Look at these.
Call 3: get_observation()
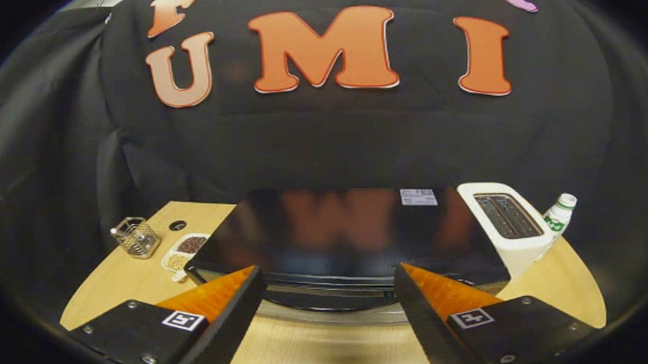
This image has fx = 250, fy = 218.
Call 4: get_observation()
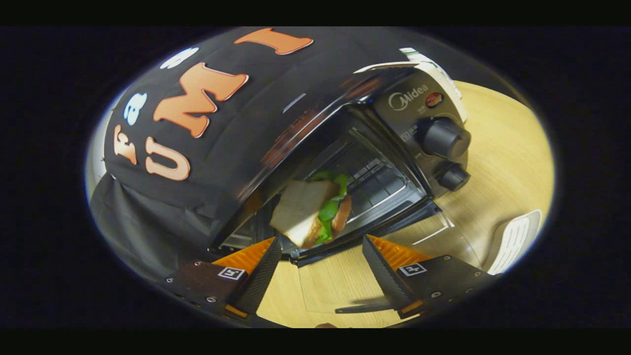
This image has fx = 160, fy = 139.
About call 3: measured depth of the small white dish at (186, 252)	52.6 cm
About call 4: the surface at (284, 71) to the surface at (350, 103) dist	44.6 cm
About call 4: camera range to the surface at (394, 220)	18.4 cm
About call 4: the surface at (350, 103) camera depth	6.9 cm
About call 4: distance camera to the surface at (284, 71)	34.8 cm
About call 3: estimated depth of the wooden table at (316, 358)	28.3 cm
